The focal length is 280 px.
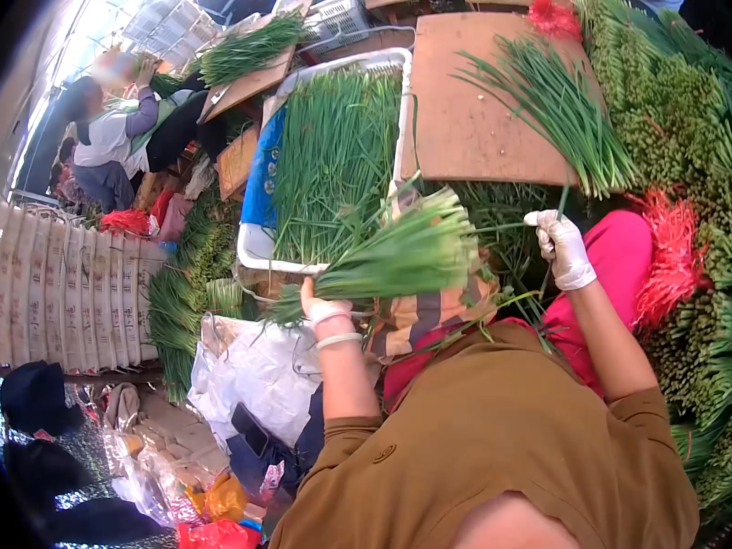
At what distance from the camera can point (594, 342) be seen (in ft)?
0.902

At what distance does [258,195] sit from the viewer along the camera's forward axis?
2.512ft

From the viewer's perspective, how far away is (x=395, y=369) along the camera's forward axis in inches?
18.96

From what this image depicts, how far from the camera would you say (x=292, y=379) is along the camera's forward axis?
1.948 feet

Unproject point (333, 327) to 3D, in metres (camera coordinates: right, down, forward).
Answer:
(-0.053, 0.086, 0.452)

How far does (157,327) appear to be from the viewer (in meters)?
1.057

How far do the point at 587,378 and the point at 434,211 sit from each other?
1.251ft

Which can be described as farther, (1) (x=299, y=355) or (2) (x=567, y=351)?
(1) (x=299, y=355)

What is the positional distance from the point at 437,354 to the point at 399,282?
0.141m

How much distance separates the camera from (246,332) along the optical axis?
0.672 metres

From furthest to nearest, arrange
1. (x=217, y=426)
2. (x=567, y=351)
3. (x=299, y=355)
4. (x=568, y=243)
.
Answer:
(x=217, y=426) → (x=299, y=355) → (x=567, y=351) → (x=568, y=243)

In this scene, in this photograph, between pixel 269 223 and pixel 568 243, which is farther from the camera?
pixel 269 223

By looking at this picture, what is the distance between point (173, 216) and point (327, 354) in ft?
4.187

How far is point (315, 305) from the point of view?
0.476 m

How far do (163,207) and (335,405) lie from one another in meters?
1.339

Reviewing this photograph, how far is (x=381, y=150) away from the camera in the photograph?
679mm

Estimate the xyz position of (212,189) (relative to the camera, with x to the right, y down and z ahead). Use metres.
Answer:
(-0.824, -0.449, 1.290)

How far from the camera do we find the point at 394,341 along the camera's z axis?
1.450 ft

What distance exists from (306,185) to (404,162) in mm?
335

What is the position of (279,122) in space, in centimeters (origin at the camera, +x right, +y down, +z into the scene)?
(-28.8, -48.6, 78.2)

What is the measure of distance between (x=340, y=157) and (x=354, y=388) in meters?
0.575

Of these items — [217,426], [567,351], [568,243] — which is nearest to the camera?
[568,243]
